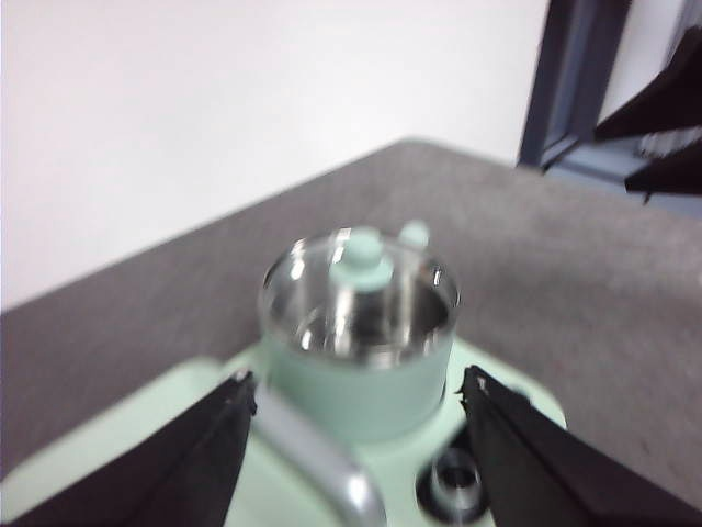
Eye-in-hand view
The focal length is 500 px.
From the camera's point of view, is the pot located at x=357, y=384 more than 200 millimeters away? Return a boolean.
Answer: true
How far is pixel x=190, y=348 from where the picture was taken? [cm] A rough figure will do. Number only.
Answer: 54
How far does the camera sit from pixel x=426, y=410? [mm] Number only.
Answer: 386
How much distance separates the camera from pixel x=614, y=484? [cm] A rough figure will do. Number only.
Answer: 7
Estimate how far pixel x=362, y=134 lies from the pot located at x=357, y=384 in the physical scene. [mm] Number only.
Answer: 738
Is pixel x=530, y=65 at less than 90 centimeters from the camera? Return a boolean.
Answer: false
